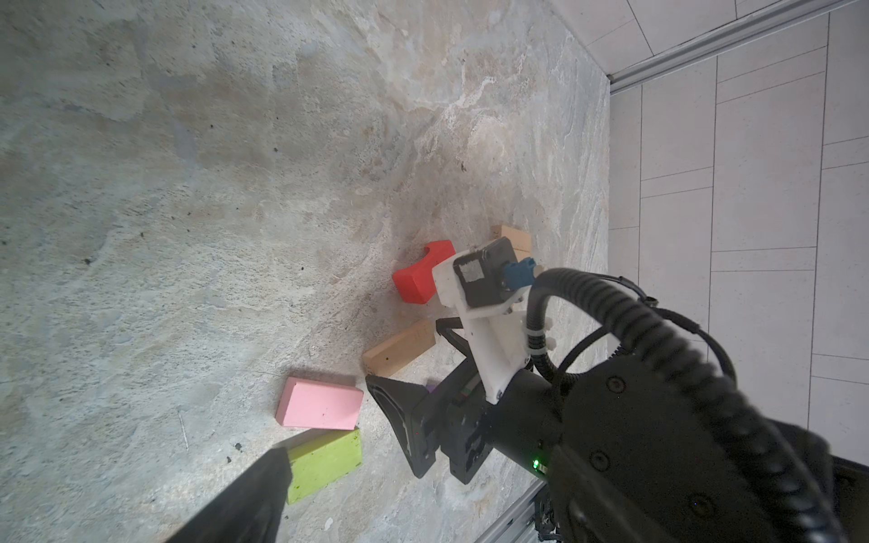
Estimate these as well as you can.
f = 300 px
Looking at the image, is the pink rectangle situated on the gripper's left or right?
left

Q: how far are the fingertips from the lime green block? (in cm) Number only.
16.7

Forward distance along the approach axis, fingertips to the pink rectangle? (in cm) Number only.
10.3

